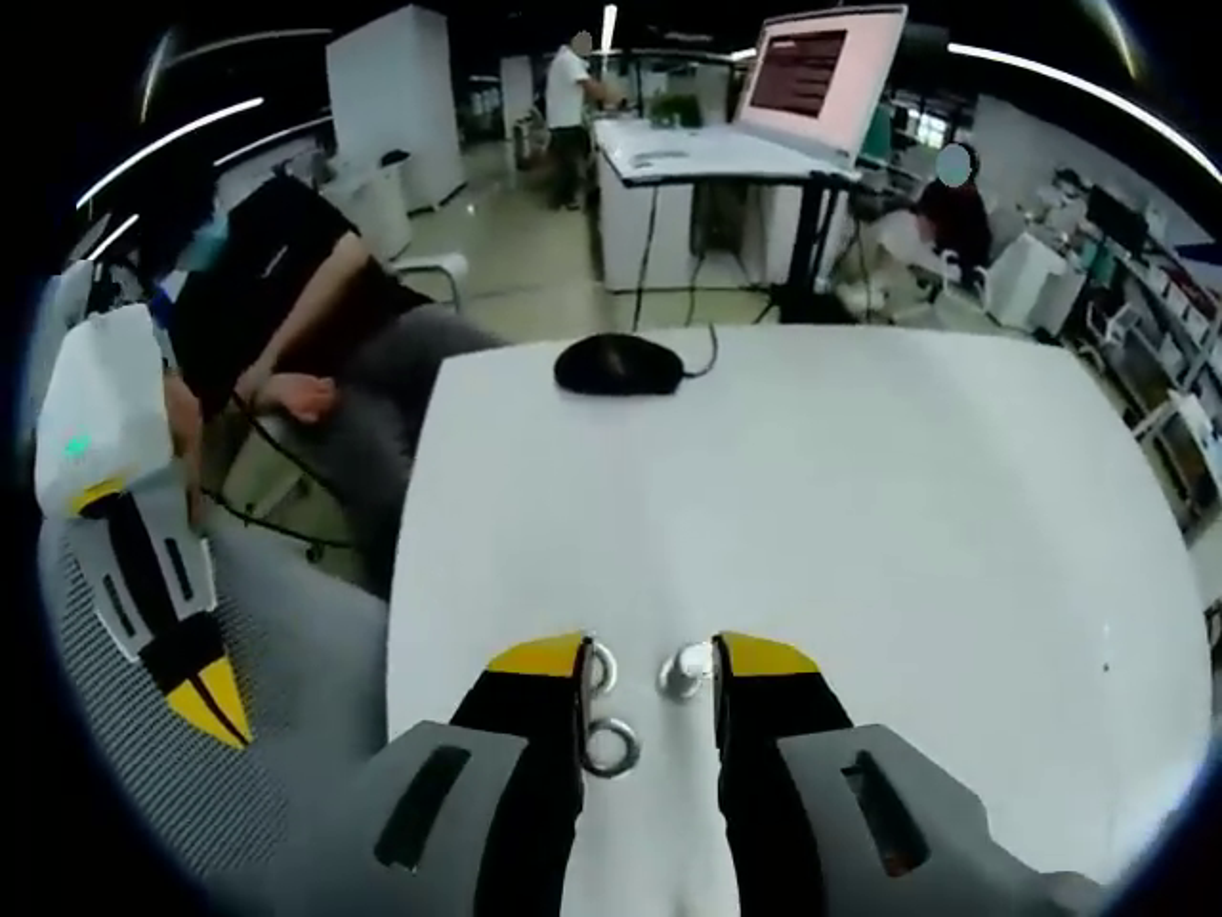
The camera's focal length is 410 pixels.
lens-to-black computer mouse @ (621,362) distance ... 34.7cm
length of the black computer mouse @ (621,362) ... 11.3cm
